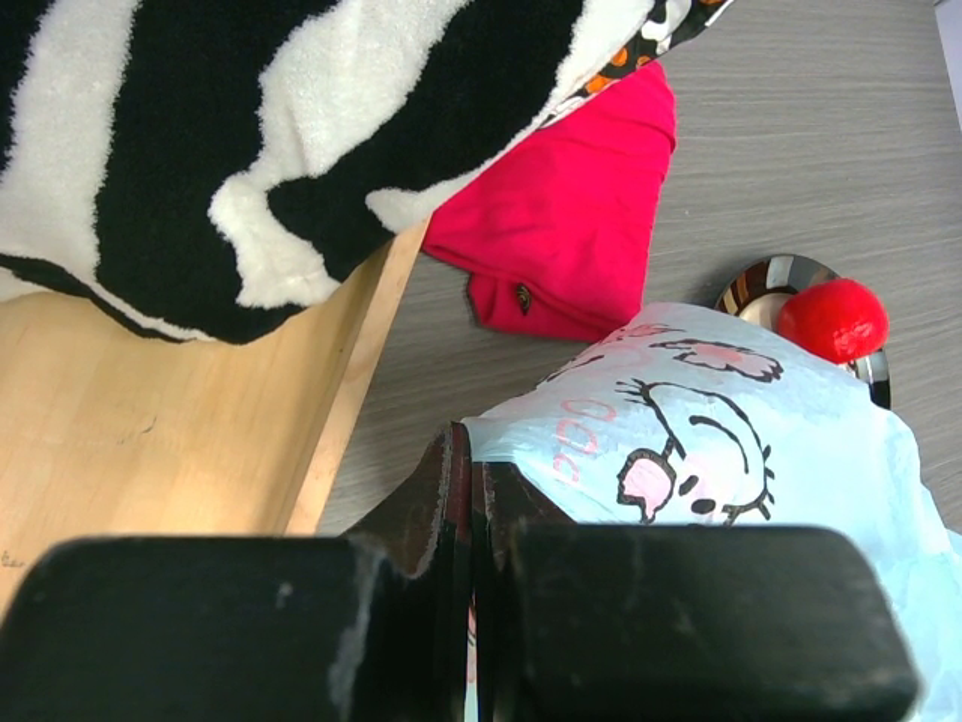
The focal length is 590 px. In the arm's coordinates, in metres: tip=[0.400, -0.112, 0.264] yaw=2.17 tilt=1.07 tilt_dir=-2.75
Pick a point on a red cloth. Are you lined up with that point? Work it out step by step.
Red cloth: pixel (549, 232)
Where the gripper would land if it went straight down: (469, 436)
Gap right in the image ≈ 0.142 m
Gap up in the image ≈ 0.154 m
Image right, in the arm's axes = (cos(yaw), sin(yaw)) = (cos(2.17), sin(2.17)) = (-0.564, 0.826)
Image up, in the arm's axes = (-sin(yaw), cos(yaw)) = (-0.826, -0.564)
Move = gap right × image right + gap up × image up = 0.142 × (-0.564, 0.826) + 0.154 × (-0.826, -0.564) = (-0.207, 0.030) m
Goal = tip + move = (0.400, -0.112) + (-0.207, 0.030) = (0.193, -0.082) m
Length of the move = √((-0.207)² + 0.030²) = 0.209 m
Lined up (within 0.02 m)? 0.209 ≥ 0.02, so no
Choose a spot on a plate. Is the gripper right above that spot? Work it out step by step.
Plate: pixel (770, 282)
Where the gripper would land if it went straight down: (469, 436)
Gap right in the image ≈ 0.354 m
Gap up in the image ≈ 0.141 m
Image right, in the arm's axes = (cos(yaw), sin(yaw)) = (cos(2.17), sin(2.17)) = (-0.564, 0.826)
Image up, in the arm's axes = (-sin(yaw), cos(yaw)) = (-0.826, -0.564)
Move = gap right × image right + gap up × image up = 0.354 × (-0.564, 0.826) + 0.141 × (-0.826, -0.564) = (-0.316, 0.213) m
Goal = tip + move = (0.400, -0.112) + (-0.316, 0.213) = (0.084, 0.101) m
Length of the move = √((-0.316)² + 0.213²) = 0.381 m
Lined up (within 0.02 m)? 0.381 ≥ 0.02, so no
